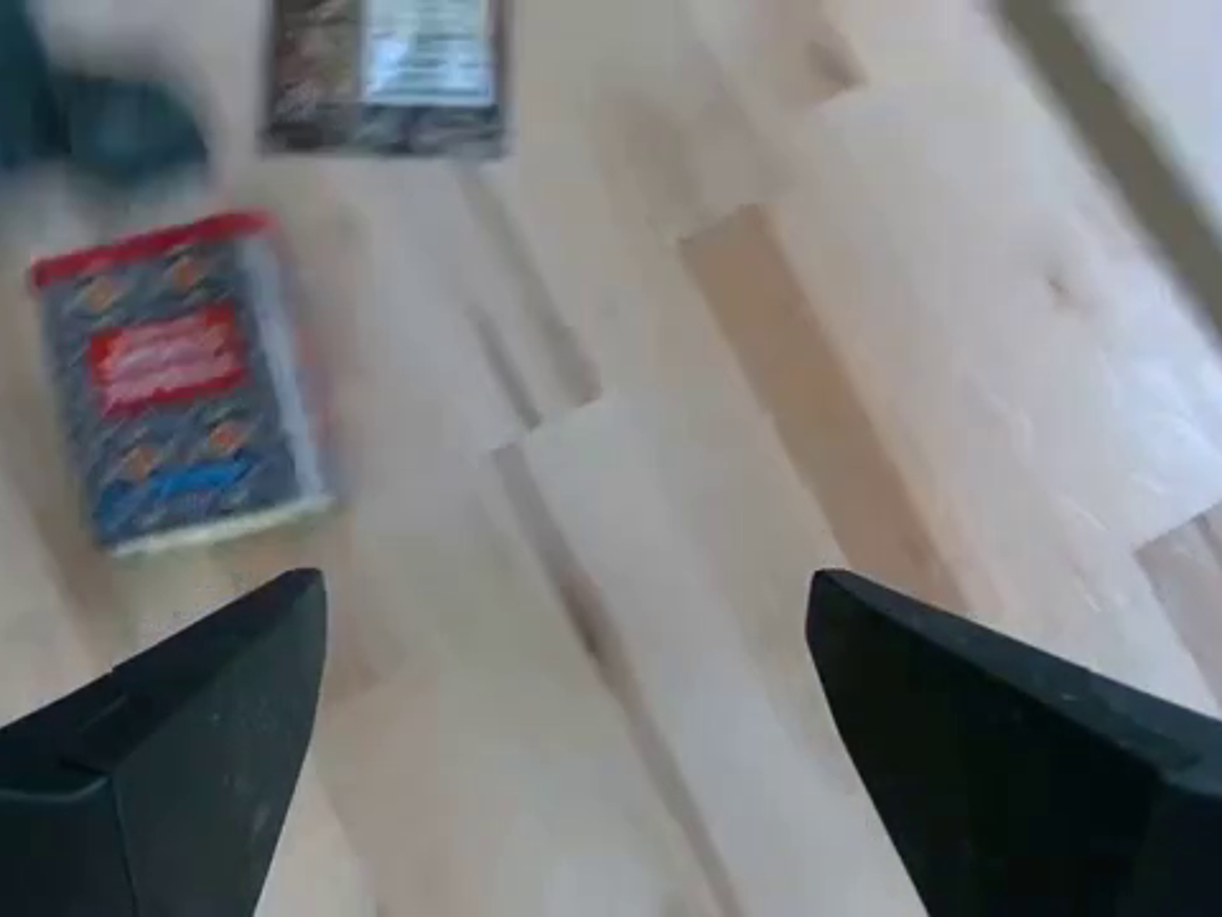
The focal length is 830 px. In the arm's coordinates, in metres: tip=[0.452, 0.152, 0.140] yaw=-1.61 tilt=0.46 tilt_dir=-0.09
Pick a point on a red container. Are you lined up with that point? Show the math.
Red container: pixel (174, 383)
Spot straight below the gripper: (515, 570)
Error right in the image: about -0.090 m
Error up in the image: about 0.049 m
Image right, in the arm's axes = (cos(yaw), sin(yaw)) = (cos(-1.61), sin(-1.61)) = (-0.039, -0.999)
Image up, in the arm's axes = (-sin(yaw), cos(yaw)) = (0.999, -0.039)
Move = error right * image right + error up * image up = -0.090 * (-0.039, -0.999) + 0.049 * (0.999, -0.039) = (0.052, 0.088) m
Goal = tip + move = (0.452, 0.152) + (0.052, 0.088) = (0.504, 0.240) m
Distance to move = sqrt(0.052^2 + 0.088^2) = 0.102 m
Lined up (within 0.02 m)? 0.102 >= 0.02, so no
